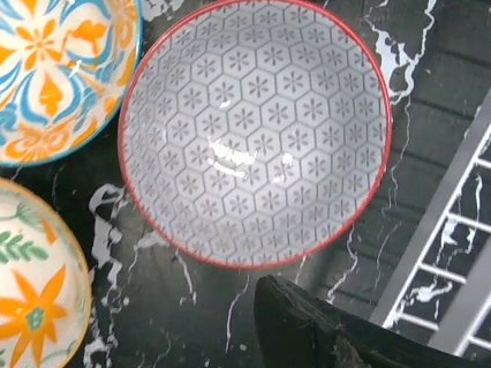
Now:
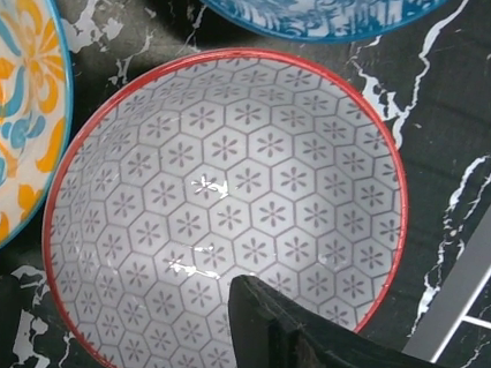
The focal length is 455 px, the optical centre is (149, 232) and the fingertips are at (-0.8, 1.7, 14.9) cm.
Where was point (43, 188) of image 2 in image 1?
[120, 95]
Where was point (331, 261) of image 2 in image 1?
[341, 169]
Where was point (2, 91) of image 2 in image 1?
[97, 47]
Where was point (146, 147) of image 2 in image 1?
[198, 84]
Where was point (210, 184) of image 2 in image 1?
[247, 116]
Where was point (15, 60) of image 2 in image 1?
[107, 22]
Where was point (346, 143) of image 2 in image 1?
[343, 67]
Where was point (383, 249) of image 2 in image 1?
[375, 148]
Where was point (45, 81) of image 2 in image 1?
[125, 26]
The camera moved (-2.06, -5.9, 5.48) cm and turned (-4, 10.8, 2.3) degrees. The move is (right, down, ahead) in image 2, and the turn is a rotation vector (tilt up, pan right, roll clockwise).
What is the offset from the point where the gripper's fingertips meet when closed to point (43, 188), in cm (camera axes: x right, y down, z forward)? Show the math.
In image 1: (120, 95)
Lens distortion: small
Without the rotation = (120, 95) rotated by (4, -10.8, -2.3) degrees = (23, 58)
Parallax in y = 58 - 188 = -130 px
Pixels from centre = 58 - 232 = -174 px
Depth = (focal length * move down - pixels from centre * move ahead) / parallax = (455 * (-5.9) - (-174) * 5.48) / (-130) = (-2684.5 - (-953.52)) / (-130) = -1730.98 / (-130) = 13.3 cm
Right of the camera = (x - centre x) * depth / focal length = (43 - 149) * 13.3 / 455 = -3.1 cm
Down from the camera = (y - centre y) * depth / focal length = (188 - 232) * 13.3 / 455 = -1.3 cm
Offset = (right, down, depth) - fingertips = (-3.1, -1.3, 13.3) - (-0.8, 1.7, 14.9) = (-2.3, -3.0, -1.6) cm
Would the fingertips close on that exact spot? no
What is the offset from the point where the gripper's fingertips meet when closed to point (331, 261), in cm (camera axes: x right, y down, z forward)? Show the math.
In image 1: (341, 169)
Lens distortion: small
Without the rotation = (341, 169) rotated by (4, -10.8, -2.3) degrees = (245, 135)
Parallax in y = 135 - 261 = -126 px
Pixels from centre = 135 - 232 = -97 px
Depth = (focal length * move down - pixels from centre * move ahead) / parallax = (455 * (-5.9) - (-97) * 5.48) / (-126) = (-2684.5 - (-531.56)) / (-126) = -2152.94 / (-126) = 17.1 cm
Right of the camera = (x - centre x) * depth / focal length = (331 - 149) * 17.1 / 455 = 6.8 cm
Down from the camera = (y - centre y) * depth / focal length = (261 - 232) * 17.1 / 455 = 1.1 cm
Offset = (right, down, depth) - fingertips = (6.8, 1.1, 17.1) - (-0.8, 1.7, 14.9) = (7.6, -0.6, 2.2) cm
Would the fingertips close on that exact spot? no
